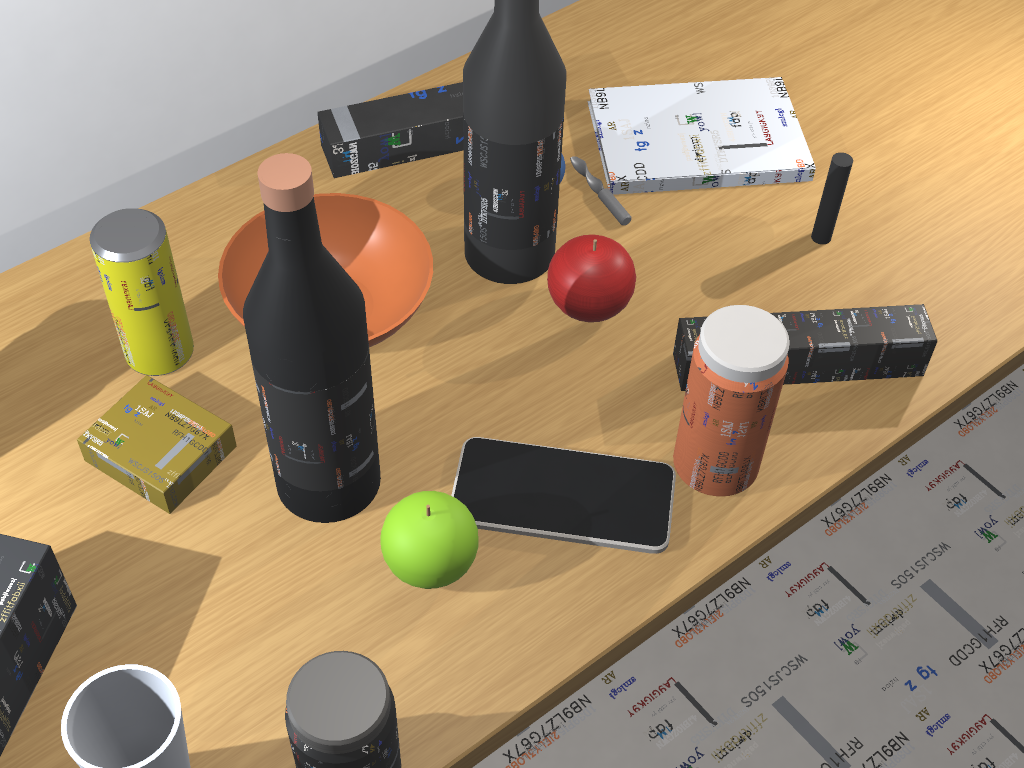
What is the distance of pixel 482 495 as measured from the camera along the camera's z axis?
994mm

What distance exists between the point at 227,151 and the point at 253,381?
0.503 m

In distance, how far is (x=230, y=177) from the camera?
3.962 feet

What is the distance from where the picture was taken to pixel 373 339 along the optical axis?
1.034m

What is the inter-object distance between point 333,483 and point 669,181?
43.4 centimetres

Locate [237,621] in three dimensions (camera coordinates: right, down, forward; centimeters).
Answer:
(-18.5, 16.0, 93.6)

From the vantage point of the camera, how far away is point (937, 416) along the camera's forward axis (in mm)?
1069

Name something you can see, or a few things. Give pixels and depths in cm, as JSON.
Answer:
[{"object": "jar", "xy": [342, 714], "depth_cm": 77.5}, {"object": "phone", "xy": [566, 494], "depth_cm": 99.6}]

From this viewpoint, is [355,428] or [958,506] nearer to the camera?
[355,428]

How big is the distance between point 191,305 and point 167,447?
164 millimetres

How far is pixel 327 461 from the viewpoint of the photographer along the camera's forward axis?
92.9 centimetres

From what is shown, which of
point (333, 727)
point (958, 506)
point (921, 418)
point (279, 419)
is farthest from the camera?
point (958, 506)

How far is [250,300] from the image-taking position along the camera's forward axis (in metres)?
0.849

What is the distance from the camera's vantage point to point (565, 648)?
928mm

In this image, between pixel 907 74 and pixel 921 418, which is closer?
pixel 921 418

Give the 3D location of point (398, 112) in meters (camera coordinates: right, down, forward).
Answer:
(-0.099, -0.236, 1.206)

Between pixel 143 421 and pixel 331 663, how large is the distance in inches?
11.72

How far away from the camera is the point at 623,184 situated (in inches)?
47.10
